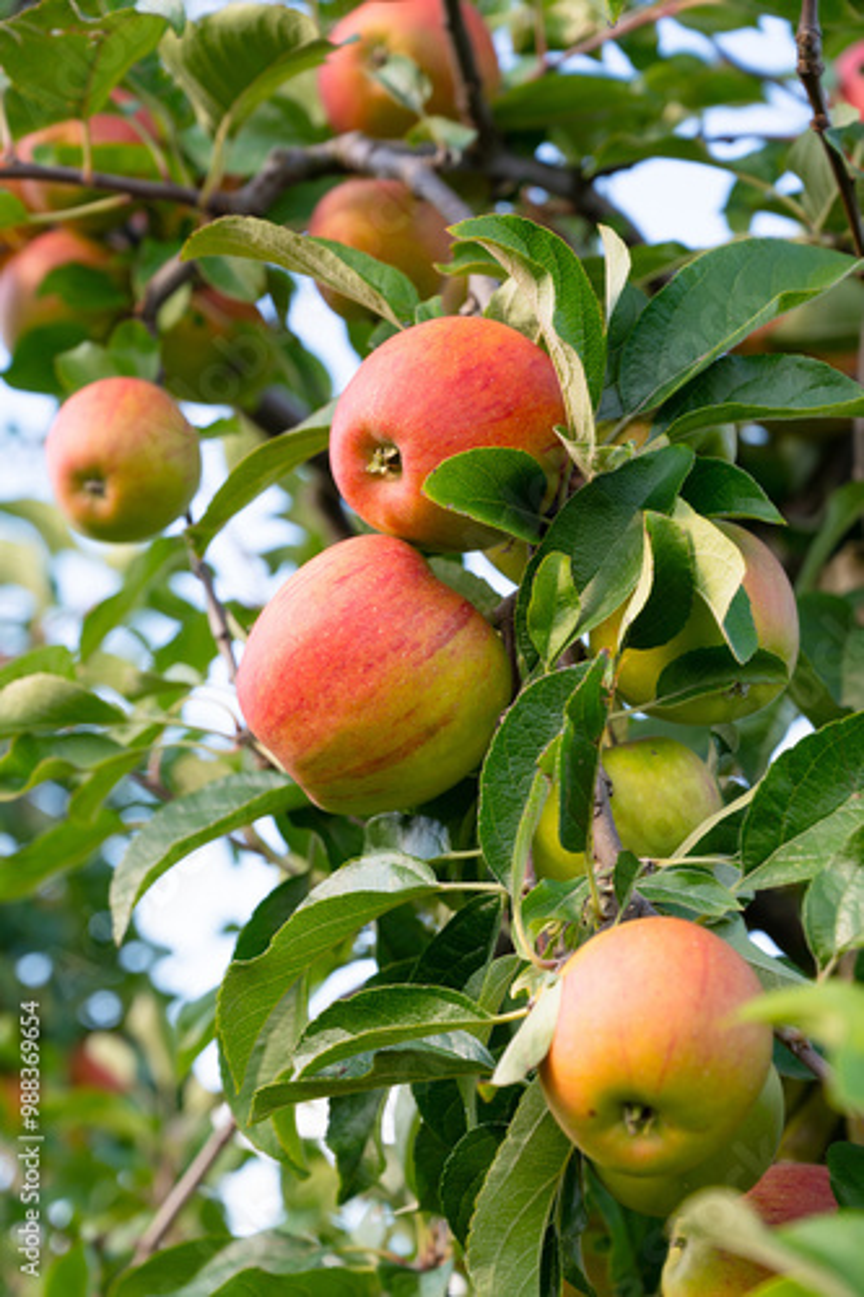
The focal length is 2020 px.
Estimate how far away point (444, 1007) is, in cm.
47.9
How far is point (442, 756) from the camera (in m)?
0.540
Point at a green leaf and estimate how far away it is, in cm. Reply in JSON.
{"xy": [720, 312], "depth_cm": 54.6}
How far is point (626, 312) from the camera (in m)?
0.564
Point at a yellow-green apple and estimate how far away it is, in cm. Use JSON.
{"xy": [372, 678], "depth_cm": 53.2}
